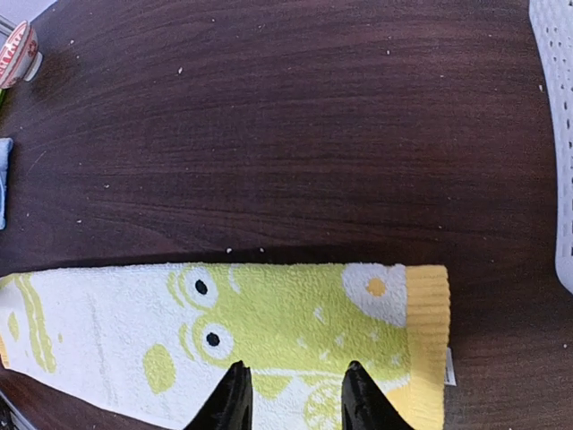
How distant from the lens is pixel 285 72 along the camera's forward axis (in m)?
0.189

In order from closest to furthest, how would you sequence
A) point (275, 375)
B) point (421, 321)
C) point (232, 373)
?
point (232, 373) < point (421, 321) < point (275, 375)

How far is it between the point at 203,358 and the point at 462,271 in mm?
161

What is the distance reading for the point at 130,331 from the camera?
18.8 cm

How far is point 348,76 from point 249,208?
10.3 centimetres

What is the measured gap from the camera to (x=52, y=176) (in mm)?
253

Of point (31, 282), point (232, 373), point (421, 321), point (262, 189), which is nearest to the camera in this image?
point (232, 373)

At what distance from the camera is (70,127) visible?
0.254 meters

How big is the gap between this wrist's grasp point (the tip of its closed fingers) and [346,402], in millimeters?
20

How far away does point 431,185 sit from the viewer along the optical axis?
155mm

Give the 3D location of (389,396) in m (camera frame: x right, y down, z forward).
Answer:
(0.050, 0.093, 0.129)

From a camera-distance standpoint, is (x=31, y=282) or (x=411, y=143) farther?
(x=31, y=282)

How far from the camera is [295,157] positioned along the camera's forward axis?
178 millimetres

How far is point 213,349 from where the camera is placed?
0.169 meters

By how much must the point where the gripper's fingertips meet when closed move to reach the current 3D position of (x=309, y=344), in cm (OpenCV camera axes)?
(0.8, 1.3, 5.5)

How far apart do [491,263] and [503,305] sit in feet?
0.083

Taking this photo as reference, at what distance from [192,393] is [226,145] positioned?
16.8cm

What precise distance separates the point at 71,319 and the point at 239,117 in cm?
22.7

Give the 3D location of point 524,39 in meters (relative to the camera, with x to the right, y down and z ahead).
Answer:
(0.164, -0.122, 0.145)

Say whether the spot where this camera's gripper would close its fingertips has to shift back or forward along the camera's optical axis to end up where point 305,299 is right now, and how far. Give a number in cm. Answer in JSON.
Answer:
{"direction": "forward", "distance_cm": 5.8}

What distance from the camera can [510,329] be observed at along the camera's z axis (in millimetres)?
130

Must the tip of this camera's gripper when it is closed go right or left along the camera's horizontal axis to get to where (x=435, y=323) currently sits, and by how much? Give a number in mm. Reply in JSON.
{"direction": "right", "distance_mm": 67}

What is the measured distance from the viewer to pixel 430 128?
0.158 metres

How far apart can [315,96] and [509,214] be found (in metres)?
0.136

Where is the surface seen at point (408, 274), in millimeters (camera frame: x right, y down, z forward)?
(55, 29, 134)

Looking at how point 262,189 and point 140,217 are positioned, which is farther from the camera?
point 140,217

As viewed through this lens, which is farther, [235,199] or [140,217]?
[140,217]
